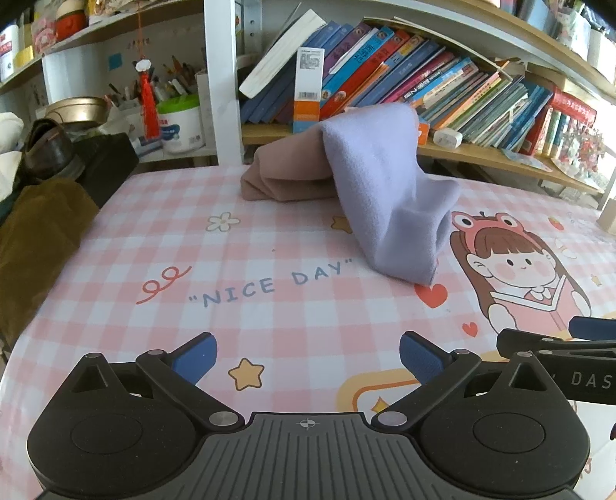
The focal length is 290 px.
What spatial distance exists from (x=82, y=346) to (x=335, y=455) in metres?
0.252

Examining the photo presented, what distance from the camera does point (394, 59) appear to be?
0.383 metres

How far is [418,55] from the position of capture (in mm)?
371

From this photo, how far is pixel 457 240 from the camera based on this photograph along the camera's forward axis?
31.1cm

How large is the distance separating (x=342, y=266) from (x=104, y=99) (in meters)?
0.570

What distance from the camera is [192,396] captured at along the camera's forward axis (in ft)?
0.215

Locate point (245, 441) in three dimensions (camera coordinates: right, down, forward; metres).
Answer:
(-0.013, 0.037, 0.051)

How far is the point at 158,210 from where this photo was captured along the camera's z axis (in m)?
0.335

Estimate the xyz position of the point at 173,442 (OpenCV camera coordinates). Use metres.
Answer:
(-0.028, 0.036, 0.046)

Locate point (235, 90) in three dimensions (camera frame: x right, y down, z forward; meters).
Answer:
(-0.105, -0.250, 0.345)

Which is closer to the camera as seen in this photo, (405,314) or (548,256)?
(405,314)

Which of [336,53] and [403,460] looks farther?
[336,53]

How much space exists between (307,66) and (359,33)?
0.122 metres

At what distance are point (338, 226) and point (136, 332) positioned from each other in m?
0.232

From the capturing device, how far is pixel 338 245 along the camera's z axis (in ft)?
0.967

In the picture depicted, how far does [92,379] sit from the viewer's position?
67 mm

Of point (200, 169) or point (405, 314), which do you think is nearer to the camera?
point (405, 314)

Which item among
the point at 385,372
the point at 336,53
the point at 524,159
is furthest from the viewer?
the point at 524,159

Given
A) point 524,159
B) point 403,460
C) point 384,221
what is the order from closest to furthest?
point 403,460
point 384,221
point 524,159

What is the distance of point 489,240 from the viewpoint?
31.5 cm

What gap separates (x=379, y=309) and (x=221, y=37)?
0.394m

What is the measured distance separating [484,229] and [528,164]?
0.298 m

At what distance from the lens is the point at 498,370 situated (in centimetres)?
7.2
